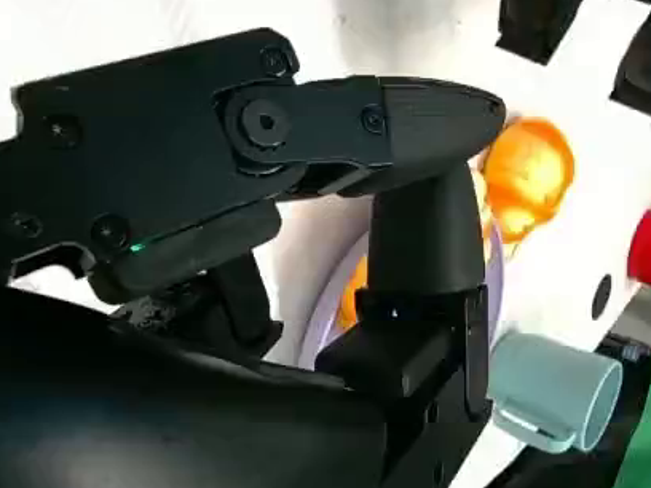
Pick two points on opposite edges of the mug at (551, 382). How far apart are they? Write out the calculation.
Physical size ≈ 8.8 cm
Endpoints: (532, 446), (563, 345)
Size in pixels = √((563 - 532)² + (446 - 345)²) = 106 px
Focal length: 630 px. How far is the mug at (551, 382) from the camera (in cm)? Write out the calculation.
Depth = focal length × physical size / size in pixels = 630 × 8.8 / 106 = 52.3 cm
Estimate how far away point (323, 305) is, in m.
0.311
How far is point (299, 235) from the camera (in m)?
0.308
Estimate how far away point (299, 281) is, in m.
0.317
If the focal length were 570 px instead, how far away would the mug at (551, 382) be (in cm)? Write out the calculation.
Depth = focal length × physical size / size in pixels = 570 × 8.8 / 106 = 47.3 cm
